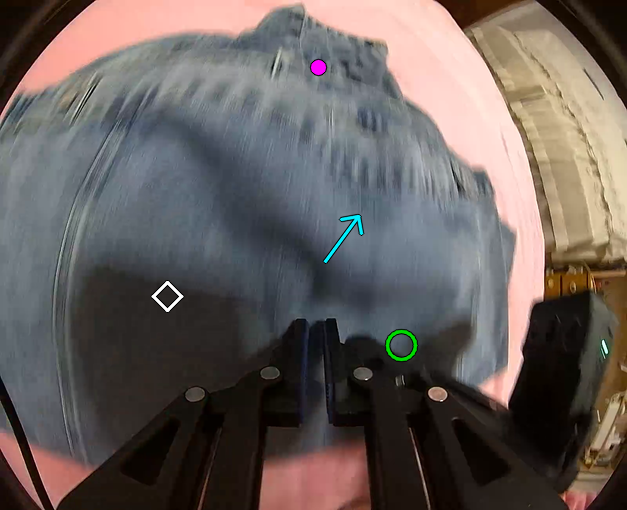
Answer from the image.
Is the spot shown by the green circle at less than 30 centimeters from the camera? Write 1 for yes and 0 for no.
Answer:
1
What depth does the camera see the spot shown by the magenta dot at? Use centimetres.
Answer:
14.3 centimeters
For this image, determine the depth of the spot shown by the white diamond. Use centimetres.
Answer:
9.7 centimeters
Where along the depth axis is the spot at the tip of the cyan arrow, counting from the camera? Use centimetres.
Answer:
12.9 centimeters
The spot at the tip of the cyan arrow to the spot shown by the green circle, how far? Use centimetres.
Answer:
8.2 centimeters
